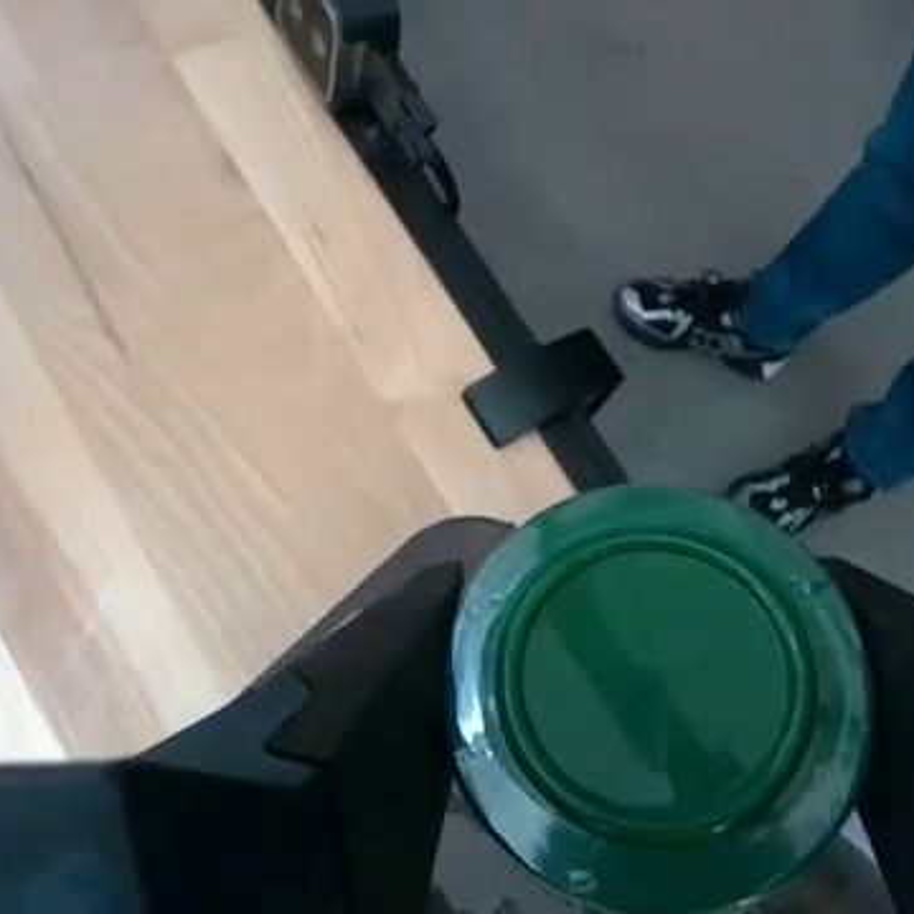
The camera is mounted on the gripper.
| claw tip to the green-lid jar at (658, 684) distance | 1.1 in |
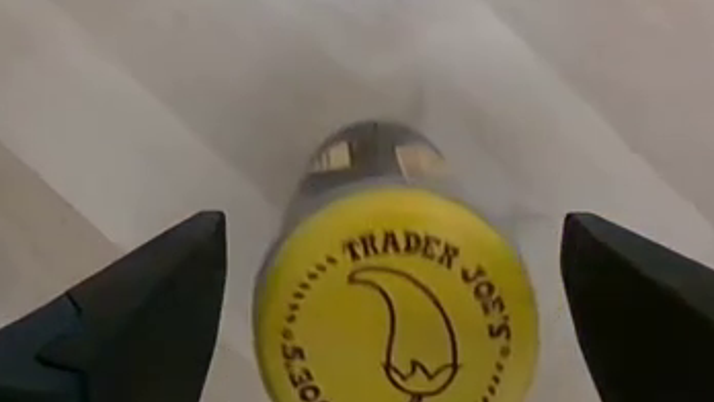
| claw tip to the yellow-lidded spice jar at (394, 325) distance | 0.6 in |
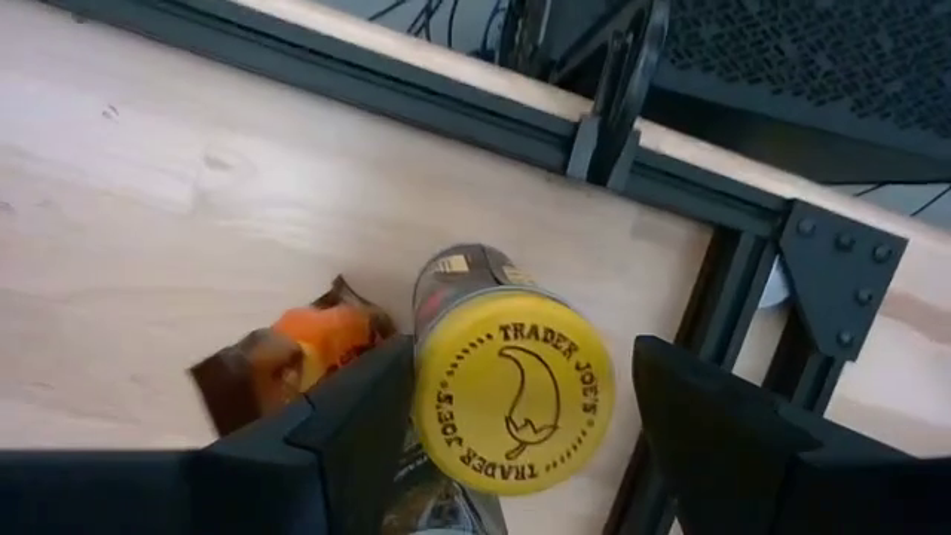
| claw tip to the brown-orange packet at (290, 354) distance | 2.2 in |
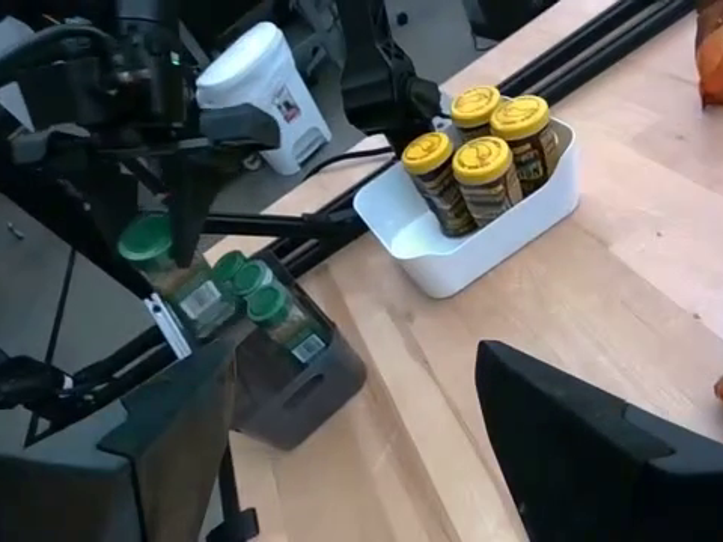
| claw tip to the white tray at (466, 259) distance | 14.9 in |
